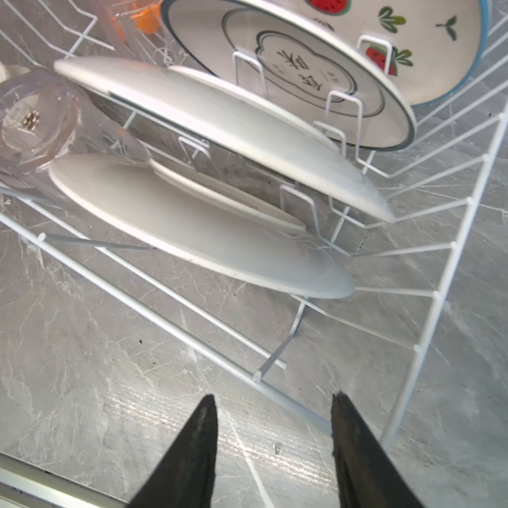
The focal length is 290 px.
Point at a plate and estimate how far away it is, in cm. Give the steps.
Pixel: (280, 260)
Edge pixels: (50, 164), (352, 291)
Span in the image = √((352 − 50)² + (291 − 164)²) = 328 px
Physical span ≈ 14.6 cm
Depth = focal length × physical span ÷ span in the image = 290 × 14.6 ÷ 328 = 12.9 cm
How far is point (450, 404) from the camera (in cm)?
22.4
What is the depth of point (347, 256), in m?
0.258
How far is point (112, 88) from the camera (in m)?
0.092
